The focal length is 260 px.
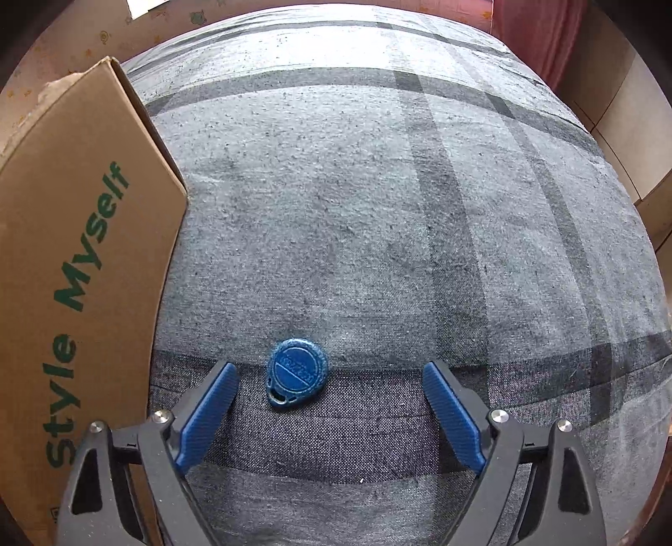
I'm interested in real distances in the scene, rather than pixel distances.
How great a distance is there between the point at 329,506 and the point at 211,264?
0.137 metres

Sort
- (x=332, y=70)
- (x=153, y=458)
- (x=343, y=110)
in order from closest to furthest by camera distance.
1. (x=153, y=458)
2. (x=343, y=110)
3. (x=332, y=70)

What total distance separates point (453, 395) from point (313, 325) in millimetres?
68

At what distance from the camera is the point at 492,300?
0.388ft

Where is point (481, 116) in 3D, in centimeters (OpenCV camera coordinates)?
(14.8, -17.3, 17.9)

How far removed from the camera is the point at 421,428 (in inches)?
3.97

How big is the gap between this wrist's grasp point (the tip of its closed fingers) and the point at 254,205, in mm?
100

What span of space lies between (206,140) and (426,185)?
0.172 meters

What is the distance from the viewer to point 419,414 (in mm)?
103

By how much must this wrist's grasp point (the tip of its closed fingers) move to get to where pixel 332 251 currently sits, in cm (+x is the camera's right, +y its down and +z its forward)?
(0.0, -5.7, 0.2)

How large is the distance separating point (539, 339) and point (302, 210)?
15.4cm

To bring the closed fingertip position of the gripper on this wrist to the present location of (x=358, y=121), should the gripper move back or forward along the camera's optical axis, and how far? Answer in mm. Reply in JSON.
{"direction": "forward", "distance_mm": 40}

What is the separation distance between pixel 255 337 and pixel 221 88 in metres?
0.276

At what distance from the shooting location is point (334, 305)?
12.1cm

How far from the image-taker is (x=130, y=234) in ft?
0.305

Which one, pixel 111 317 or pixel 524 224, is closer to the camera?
pixel 111 317

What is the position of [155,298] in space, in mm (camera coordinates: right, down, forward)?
(-94, 4, 116)

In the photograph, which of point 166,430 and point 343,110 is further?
point 343,110

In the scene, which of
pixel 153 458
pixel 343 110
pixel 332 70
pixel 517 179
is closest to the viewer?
pixel 153 458

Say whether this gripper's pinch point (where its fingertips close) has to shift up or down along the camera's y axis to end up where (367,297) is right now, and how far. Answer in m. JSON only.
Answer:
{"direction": "up", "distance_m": 0.034}

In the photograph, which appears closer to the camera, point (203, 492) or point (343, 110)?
point (203, 492)

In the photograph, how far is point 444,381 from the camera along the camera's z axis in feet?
0.294

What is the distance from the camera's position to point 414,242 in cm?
13.1

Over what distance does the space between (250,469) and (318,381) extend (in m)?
0.056

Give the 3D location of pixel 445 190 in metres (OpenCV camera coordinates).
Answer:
(0.072, -0.065, 0.144)

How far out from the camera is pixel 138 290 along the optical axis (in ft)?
0.334

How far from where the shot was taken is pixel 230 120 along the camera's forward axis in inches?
6.96
